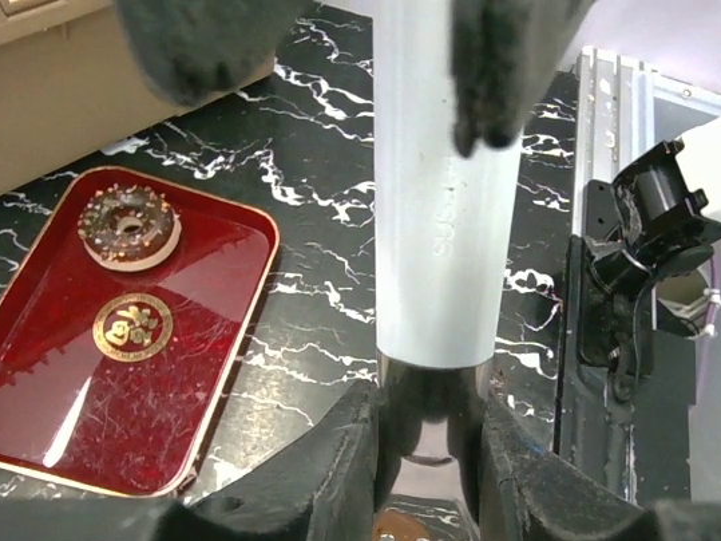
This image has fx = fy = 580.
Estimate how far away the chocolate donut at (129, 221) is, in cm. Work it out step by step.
Physical size ~ 6.9 cm
Edges: (95, 195), (161, 261)
Apparent size = sqrt((161 - 95)**2 + (261 - 195)**2) = 93 px
Distance = focal length * physical size / apparent size = 580 * 6.9 / 93 = 43.0 cm
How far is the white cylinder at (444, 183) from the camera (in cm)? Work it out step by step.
Physical size ~ 2.3 cm
Edges: (376, 184), (515, 183)
Apparent size = sqrt((515 - 376)**2 + (184 - 183)**2) = 139 px
Distance = focal length * physical size / apparent size = 580 * 2.3 / 139 = 9.6 cm
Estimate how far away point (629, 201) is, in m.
0.44
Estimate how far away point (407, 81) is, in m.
0.09
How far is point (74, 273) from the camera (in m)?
0.44
